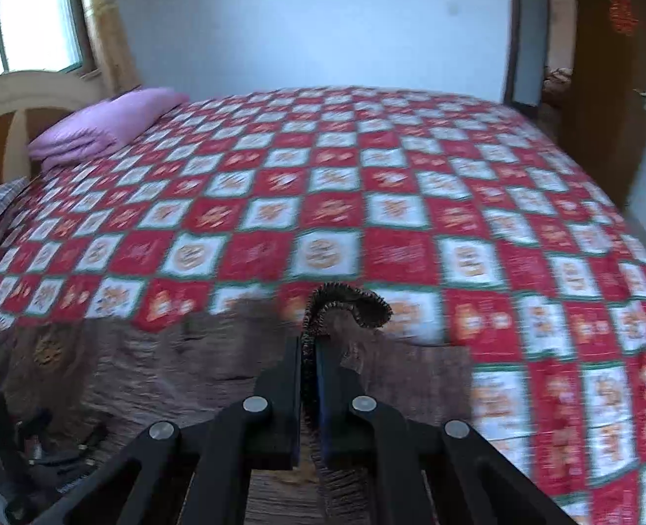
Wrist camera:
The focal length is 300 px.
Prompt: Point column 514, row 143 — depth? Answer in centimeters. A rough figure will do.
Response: Roughly 63 cm

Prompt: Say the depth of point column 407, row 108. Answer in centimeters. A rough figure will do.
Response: Roughly 81 cm

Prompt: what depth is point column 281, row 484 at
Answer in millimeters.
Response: Roughly 192 mm

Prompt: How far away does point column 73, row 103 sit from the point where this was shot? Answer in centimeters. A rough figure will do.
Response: Roughly 89 cm

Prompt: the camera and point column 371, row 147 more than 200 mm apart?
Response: Yep

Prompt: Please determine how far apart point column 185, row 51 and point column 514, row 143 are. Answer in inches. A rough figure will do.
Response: Roughly 75 in

